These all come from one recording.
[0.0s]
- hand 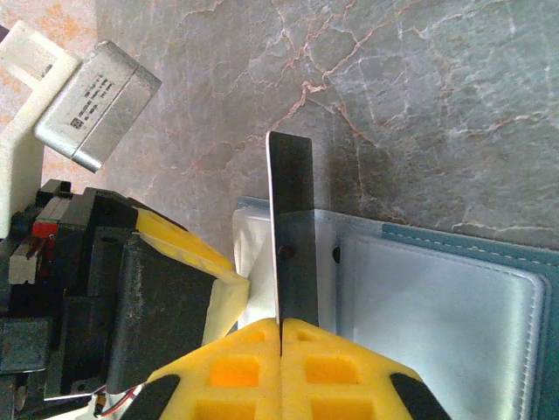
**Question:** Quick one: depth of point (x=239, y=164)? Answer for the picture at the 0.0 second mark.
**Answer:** 19.1 cm

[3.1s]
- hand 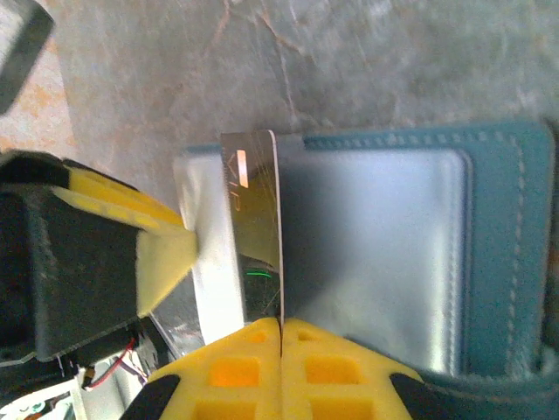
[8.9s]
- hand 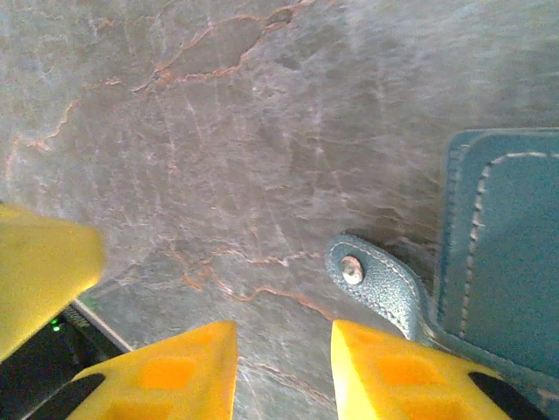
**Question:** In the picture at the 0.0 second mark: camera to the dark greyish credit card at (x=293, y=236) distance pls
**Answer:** 10.4 cm

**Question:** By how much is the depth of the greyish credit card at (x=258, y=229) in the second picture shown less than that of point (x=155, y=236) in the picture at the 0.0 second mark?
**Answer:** 5.9 cm

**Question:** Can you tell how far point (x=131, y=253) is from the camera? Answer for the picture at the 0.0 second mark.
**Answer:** 12.0 cm

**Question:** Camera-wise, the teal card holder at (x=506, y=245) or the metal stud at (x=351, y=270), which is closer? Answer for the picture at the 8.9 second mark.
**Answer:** The teal card holder

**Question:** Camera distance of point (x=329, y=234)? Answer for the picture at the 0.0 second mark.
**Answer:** 13.7 cm

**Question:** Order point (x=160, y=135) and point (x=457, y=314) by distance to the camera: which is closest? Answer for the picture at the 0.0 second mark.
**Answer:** Point (x=457, y=314)

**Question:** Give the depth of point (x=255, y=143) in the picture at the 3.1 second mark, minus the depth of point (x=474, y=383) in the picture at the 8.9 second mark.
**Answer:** 4.4 cm

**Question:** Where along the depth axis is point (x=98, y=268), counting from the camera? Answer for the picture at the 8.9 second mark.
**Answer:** 10.7 cm

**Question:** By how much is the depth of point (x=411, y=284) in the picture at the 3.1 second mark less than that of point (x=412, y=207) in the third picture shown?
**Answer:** 2.5 cm

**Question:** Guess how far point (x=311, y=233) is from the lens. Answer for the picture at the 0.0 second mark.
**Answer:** 11.9 cm

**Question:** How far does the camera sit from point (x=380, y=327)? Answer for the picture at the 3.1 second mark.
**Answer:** 8.5 cm

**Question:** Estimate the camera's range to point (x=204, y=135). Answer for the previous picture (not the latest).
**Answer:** 15.8 cm

